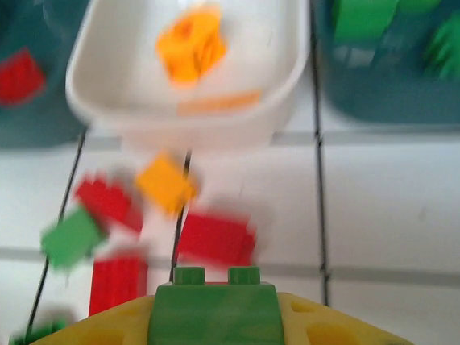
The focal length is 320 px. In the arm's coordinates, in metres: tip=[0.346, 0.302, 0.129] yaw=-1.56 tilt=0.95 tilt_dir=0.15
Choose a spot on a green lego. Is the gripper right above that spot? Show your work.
Green lego: pixel (215, 334)
Going straight down, the gripper lands at: (213, 314)
Error right in the image ≈ 0.007 m
Error up in the image ≈ -0.008 m
Image right, in the arm's axes = (cos(yaw), sin(yaw)) = (cos(-1.56), sin(-1.56)) = (0.011, -1.000)
Image up, in the arm's axes = (-sin(yaw), cos(yaw)) = (1.000, 0.011)
Move = error right · image right + error up · image up = 0.007 · (0.011, -1.000) + (-0.008) · (1.000, 0.011) = (-0.008, -0.007) m
Goal = tip + move = (0.346, 0.302) + (-0.008, -0.007) = (0.338, 0.295) m
Length of the move = √((-0.008)² + (-0.007)²) = 0.011 m
Lined up (within 0.02 m)? 0.011 < 0.02, so yes
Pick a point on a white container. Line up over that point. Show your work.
White container: pixel (120, 90)
Going straight down, the gripper lands at: (213, 314)
Error right in the image ≈ -0.096 m
Error up in the image ≈ 0.198 m
Image right, in the arm's axes = (cos(yaw), sin(yaw)) = (cos(-1.56), sin(-1.56)) = (0.011, -1.000)
Image up, in the arm's axes = (-sin(yaw), cos(yaw)) = (1.000, 0.011)
Move = error right · image right + error up · image up = -0.096 · (0.011, -1.000) + 0.198 · (1.000, 0.011) = (0.197, 0.098) m
Goal = tip + move = (0.346, 0.302) + (0.197, 0.098) = (0.543, 0.400) m
Length of the move = √(0.197² + 0.098²) = 0.220 m
Lined up before moving (within 0.02 m)? 0.220 ≥ 0.02, so no
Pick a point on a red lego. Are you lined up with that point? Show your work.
Red lego: pixel (120, 274)
Going straight down, the gripper lands at: (213, 314)
Error right in the image ≈ -0.079 m
Error up in the image ≈ 0.038 m
Image right, in the arm's axes = (cos(yaw), sin(yaw)) = (cos(-1.56), sin(-1.56)) = (0.011, -1.000)
Image up, in the arm's axes = (-sin(yaw), cos(yaw)) = (1.000, 0.011)
Move = error right · image right + error up · image up = -0.079 · (0.011, -1.000) + 0.038 · (1.000, 0.011) = (0.037, 0.079) m
Goal = tip + move = (0.346, 0.302) + (0.037, 0.079) = (0.383, 0.381) m
Length of the move = √(0.037² + 0.079²) = 0.087 m
Lined up (within 0.02 m)? 0.087 ≥ 0.02, so no
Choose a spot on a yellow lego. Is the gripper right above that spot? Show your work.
Yellow lego: pixel (164, 183)
Going straight down, the gripper lands at: (213, 314)
Error right in the image ≈ -0.052 m
Error up in the image ≈ 0.102 m
Image right, in the arm's axes = (cos(yaw), sin(yaw)) = (cos(-1.56), sin(-1.56)) = (0.011, -1.000)
Image up, in the arm's axes = (-sin(yaw), cos(yaw)) = (1.000, 0.011)
Move = error right · image right + error up · image up = -0.052 · (0.011, -1.000) + 0.102 · (1.000, 0.011) = (0.101, 0.053) m
Goal = tip + move = (0.346, 0.302) + (0.101, 0.053) = (0.447, 0.355) m
Length of the move = √(0.101² + 0.053²) = 0.114 m
Lined up (within 0.02 m)? 0.114 ≥ 0.02, so no
